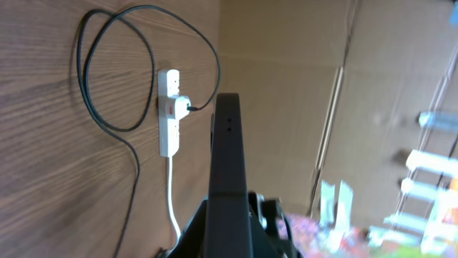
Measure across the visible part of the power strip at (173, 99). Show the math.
Physical span ≈ 20.5 cm
Edge pixels: (173, 69), (175, 153)
Apparent span = √((175 − 173)² + (153 − 69)²) = 84 px
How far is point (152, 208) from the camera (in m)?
0.569
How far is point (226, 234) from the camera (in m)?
0.064
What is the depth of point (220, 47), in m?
0.860
